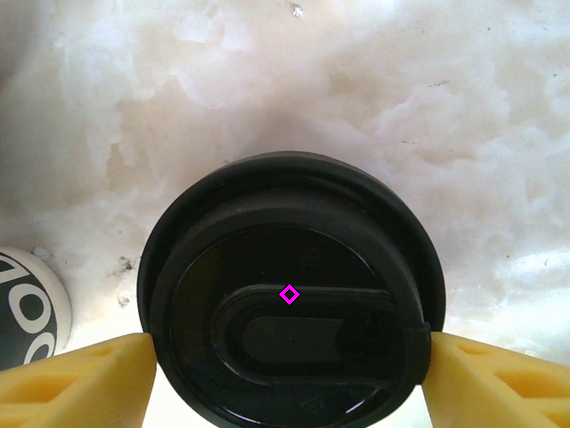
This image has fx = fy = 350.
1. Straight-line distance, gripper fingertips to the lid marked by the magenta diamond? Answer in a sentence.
The separation between the fingertips and the lid marked by the magenta diamond measures 0.020 m.
